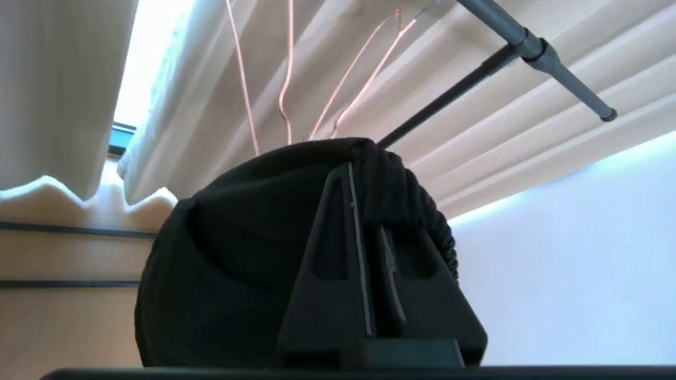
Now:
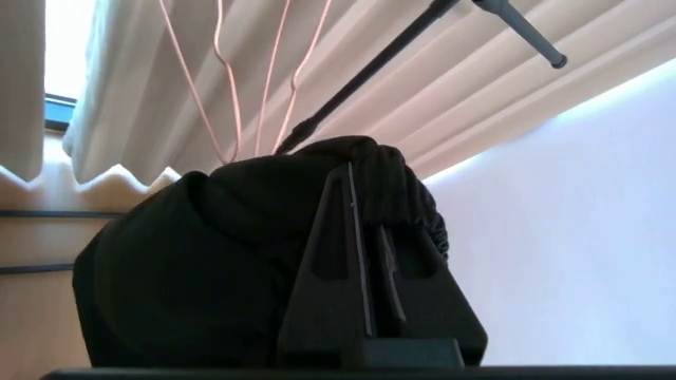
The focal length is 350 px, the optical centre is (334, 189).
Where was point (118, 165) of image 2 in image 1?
[164, 188]
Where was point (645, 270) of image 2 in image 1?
out of view
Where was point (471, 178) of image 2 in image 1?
[505, 219]
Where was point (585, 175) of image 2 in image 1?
[629, 224]
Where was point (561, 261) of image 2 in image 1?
[602, 313]
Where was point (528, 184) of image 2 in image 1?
[566, 229]
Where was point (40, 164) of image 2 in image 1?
[97, 185]
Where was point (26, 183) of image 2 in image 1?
[83, 202]
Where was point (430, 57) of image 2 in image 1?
[471, 102]
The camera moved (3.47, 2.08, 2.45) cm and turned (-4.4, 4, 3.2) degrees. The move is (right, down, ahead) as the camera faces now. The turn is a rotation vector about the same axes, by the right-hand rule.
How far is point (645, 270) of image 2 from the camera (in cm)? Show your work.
Match in image 1: out of view, so can't triangulate
Estimated depth ≈ 106.3 cm
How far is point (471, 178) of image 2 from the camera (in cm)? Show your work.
Match in image 1: (505, 219)
Lens distortion: small
Without the rotation = (505, 219) rotated by (4.4, -4, -3.2) degrees = (476, 183)
Parallax in x = 476 - 471 = 5 px, too small to triangulate
Estimated depth ≈ 153.3 cm
